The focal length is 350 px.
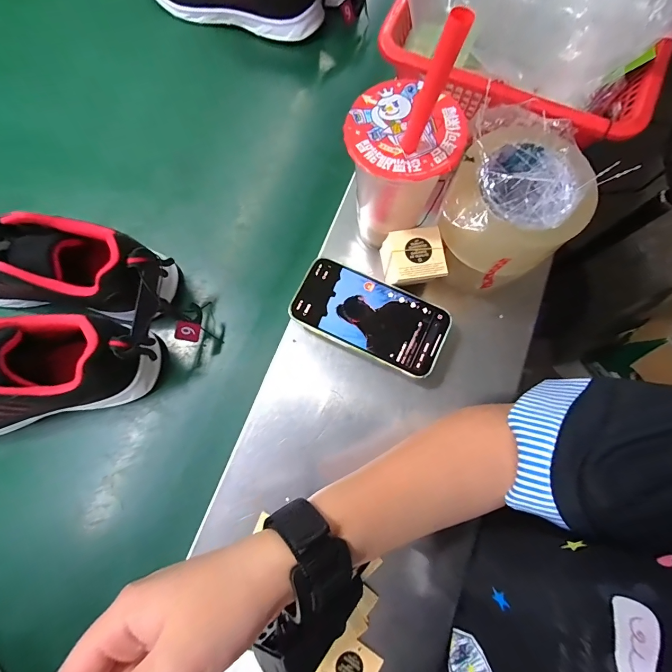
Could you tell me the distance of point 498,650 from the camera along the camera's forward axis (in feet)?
0.703

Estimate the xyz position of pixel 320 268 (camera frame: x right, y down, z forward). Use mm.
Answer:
(-15, -68, 348)

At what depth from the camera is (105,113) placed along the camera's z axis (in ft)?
1.571

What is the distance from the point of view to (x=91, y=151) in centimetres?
46.5

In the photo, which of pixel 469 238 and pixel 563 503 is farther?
pixel 469 238

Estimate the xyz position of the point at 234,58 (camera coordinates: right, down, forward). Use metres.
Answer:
(-0.148, -0.405, 0.507)

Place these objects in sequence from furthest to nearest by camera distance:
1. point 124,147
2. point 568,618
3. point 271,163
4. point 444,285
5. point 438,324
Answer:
point 271,163
point 124,147
point 444,285
point 438,324
point 568,618

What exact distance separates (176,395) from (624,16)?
1.756ft

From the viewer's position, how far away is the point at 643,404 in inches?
8.41

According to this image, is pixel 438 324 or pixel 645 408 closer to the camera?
pixel 645 408

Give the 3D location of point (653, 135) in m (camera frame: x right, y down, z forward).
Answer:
(0.524, -0.331, 0.573)

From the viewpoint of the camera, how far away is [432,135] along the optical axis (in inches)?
10.12

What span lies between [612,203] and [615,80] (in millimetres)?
544

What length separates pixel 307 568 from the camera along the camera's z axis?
0.589 feet

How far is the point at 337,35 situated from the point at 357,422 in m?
0.539

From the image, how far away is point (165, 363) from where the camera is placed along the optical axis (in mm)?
382

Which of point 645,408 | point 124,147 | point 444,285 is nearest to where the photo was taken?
point 645,408

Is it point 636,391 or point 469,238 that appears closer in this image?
point 636,391

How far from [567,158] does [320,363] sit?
12.84 inches

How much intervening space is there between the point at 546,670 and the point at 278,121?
690mm

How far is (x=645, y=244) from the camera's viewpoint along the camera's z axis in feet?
3.524

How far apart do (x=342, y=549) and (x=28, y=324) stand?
1.075 feet

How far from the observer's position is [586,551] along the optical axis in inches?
7.30
